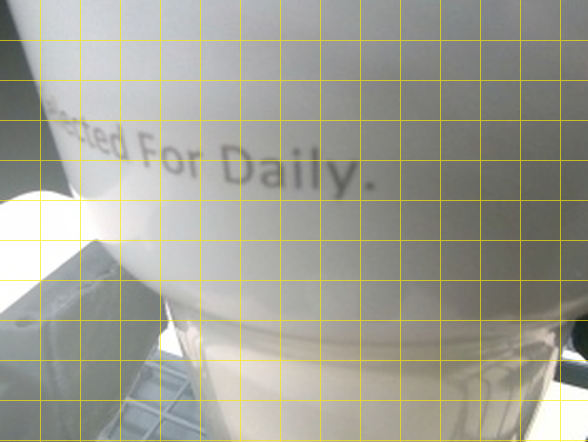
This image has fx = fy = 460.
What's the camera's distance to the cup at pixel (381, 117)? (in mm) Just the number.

35

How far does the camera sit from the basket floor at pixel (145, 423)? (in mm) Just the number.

224

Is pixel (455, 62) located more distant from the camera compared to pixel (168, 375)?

nope

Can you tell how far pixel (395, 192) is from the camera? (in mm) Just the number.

38

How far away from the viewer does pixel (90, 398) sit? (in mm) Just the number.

72

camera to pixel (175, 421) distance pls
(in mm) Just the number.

221

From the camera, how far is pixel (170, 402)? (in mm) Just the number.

228

